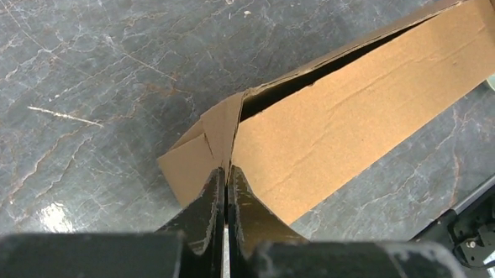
Q: For the box near (302,133), what's the left/right correction for the gripper in centimeters?
A: right by 4.2cm
Q: How much reach is still needed along the approach axis to get level with the box near (302,133) in centimeters?
A: 3.6cm
